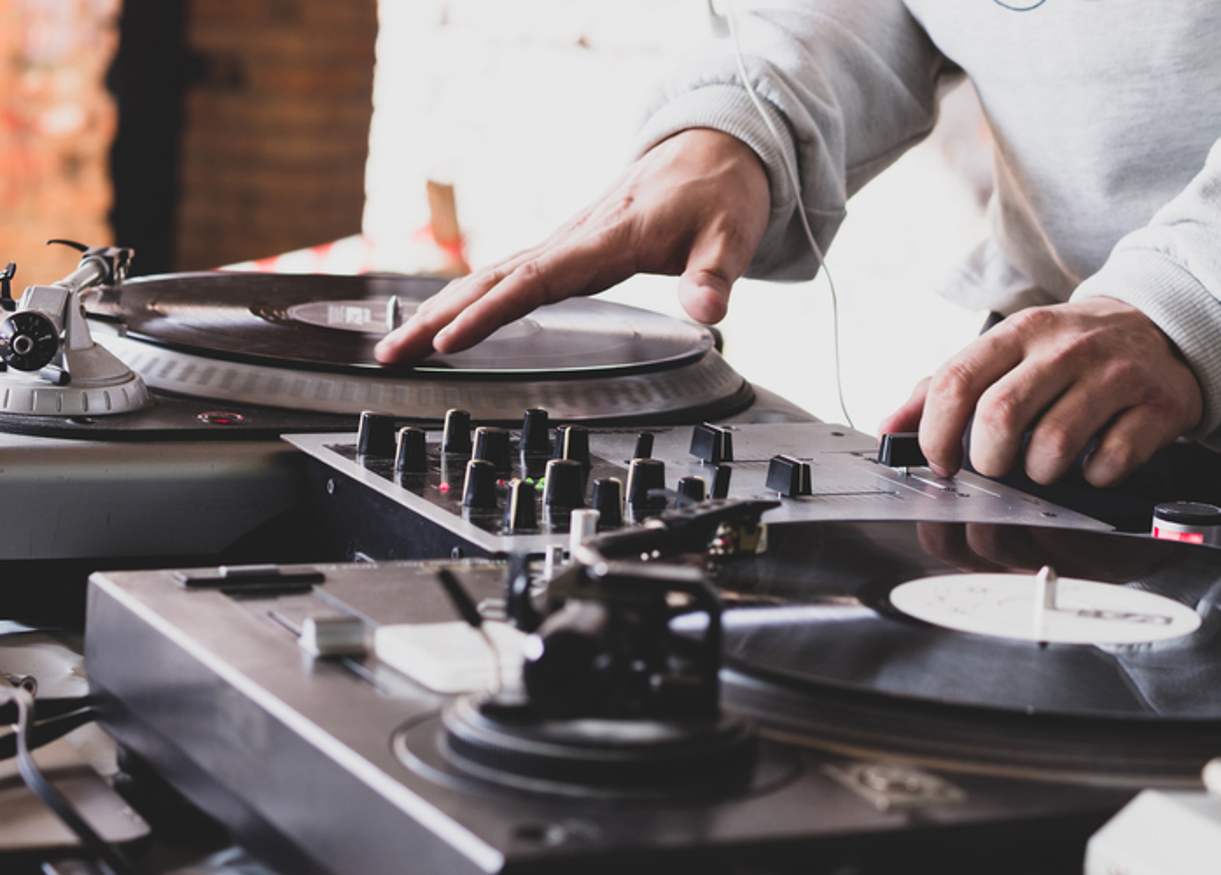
<question>What's the camera's distance to the vinyl record at 366,319? Roughly is fine. Write numbers in words.</question>
<answer>One hundred twelve centimetres.</answer>
<question>What's the spatial distance between the vinyl record at 366,319 and the sweatshirt cuff at 747,130? Roughly is fine. Write numbers in words.</question>
<answer>Twenty-two centimetres.</answer>
<question>Please report the distance between the lens and the sweatshirt cuff at 747,130. Roughly is fine. Write numbers in words.</question>
<answer>One hundred eight centimetres.</answer>
<question>How far from point 1031,718 is point 1046,21? Roughly is fine. Write numbers in words.</question>
<answer>Sixty centimetres.</answer>
